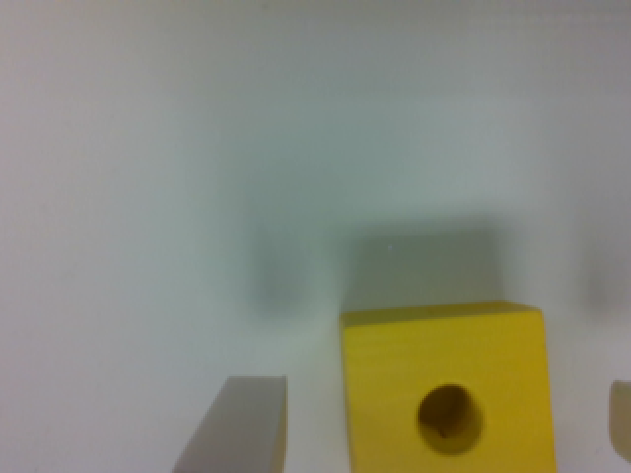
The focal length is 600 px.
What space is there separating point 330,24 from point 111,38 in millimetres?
66

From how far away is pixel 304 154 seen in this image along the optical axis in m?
0.183

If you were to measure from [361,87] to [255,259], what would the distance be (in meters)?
0.061

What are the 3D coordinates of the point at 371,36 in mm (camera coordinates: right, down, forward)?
(17, -60, 184)

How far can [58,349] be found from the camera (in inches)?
7.15

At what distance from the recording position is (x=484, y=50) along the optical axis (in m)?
0.183

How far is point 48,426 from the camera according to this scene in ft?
0.594

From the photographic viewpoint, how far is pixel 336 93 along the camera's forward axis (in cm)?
18.3

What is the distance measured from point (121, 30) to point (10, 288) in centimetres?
8.4

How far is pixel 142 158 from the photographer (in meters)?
0.183

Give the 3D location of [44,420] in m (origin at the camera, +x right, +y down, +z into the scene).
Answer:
(-0.081, 0.055, 0.181)

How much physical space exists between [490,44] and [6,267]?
0.159m

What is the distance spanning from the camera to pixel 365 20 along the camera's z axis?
0.602ft

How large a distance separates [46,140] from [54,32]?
0.033 m

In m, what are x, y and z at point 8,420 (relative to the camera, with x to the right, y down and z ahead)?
(-0.092, 0.055, 0.181)

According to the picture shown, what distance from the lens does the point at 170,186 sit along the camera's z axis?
18.3 centimetres

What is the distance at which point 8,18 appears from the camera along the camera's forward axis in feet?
0.603
